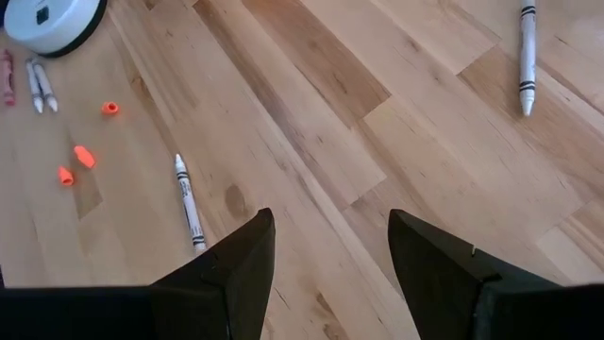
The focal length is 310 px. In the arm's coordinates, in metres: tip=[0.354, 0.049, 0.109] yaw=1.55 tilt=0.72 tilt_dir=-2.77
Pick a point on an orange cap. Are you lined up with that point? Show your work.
Orange cap: pixel (85, 156)
Spot straight below the gripper: (377, 242)
Gap right in the picture: about -0.286 m
Gap up in the picture: about 0.089 m
Picture right, in the arm's axes = (cos(yaw), sin(yaw)) = (cos(1.55), sin(1.55)) = (0.021, 1.000)
Picture up, in the arm's axes = (-sin(yaw), cos(yaw)) = (-1.000, 0.021)
Move = gap right * picture right + gap up * picture up = -0.286 * (0.021, 1.000) + 0.089 * (-1.000, 0.021) = (-0.095, -0.284) m
Goal = tip + move = (0.354, 0.049) + (-0.095, -0.284) = (0.259, -0.235) m
Distance to move = sqrt((-0.095)^2 + (-0.284)^2) = 0.299 m
Lined up (within 0.02 m)? 0.299 >= 0.02, so no
